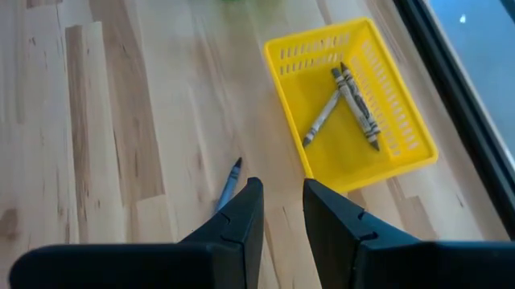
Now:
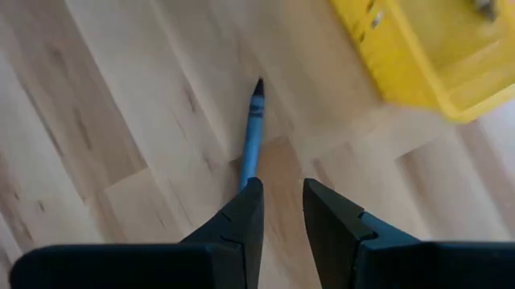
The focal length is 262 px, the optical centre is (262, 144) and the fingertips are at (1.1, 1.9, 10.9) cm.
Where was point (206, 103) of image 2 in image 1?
[207, 165]
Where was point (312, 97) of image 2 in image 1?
[268, 174]
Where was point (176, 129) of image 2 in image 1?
[187, 176]
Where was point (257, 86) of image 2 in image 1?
[237, 161]
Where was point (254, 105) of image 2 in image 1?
[233, 171]
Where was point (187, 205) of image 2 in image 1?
[180, 222]
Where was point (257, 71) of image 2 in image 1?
[239, 153]
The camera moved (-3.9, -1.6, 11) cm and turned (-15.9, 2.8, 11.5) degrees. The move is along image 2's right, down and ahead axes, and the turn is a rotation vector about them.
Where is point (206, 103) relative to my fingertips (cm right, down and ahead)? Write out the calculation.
Same point in image 1: (207, 165)
Lens distortion: small
Without the rotation = (207, 165) rotated by (15.9, -2.8, -11.5) degrees = (191, 104)
Parallax in x = 191 - 206 = -15 px
Pixels from centre = 191 - 262 = -71 px
Depth = (focal length · move right - pixels from centre · move ahead) / parallax = (262 · (-3.9) - (-71) · 11) / (-15) = (-1021.8 - (-781)) / (-15) = -240.8 / (-15) = 16.1 cm
Right of the camera = (x - centre x) · depth / focal length = (206 - 262) · 16.1 / 262 = -3.4 cm
Down from the camera = (y - centre y) · depth / focal length = (103 - 144) · 16.1 / 262 = -2.5 cm
Offset = (right, down, depth) - fingertips = (-3.4, -2.5, 16.1) - (1.1, 1.9, 10.9) = (-4.5, -4.4, 5.2) cm
Between the fingers? no
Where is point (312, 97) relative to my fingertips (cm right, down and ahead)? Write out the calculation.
Same point in image 1: (268, 174)
Lens distortion: small
Without the rotation = (268, 174) rotated by (15.9, -2.8, -11.5) degrees = (254, 101)
Parallax in x = 254 - 312 = -58 px
Pixels from centre = 254 - 262 = -8 px
Depth = (focal length · move right - pixels from centre · move ahead) / parallax = (262 · (-3.9) - (-8) · 11) / (-58) = (-1021.8 - (-88)) / (-58) = -933.8 / (-58) = 16.1 cm
Right of the camera = (x - centre x) · depth / focal length = (312 - 262) · 16.1 / 262 = 3.1 cm
Down from the camera = (y - centre y) · depth / focal length = (97 - 144) · 16.1 / 262 = -2.9 cm
Offset = (right, down, depth) - fingertips = (3.1, -2.9, 16.1) - (1.1, 1.9, 10.9) = (2.0, -4.8, 5.2) cm
Between the fingers? no
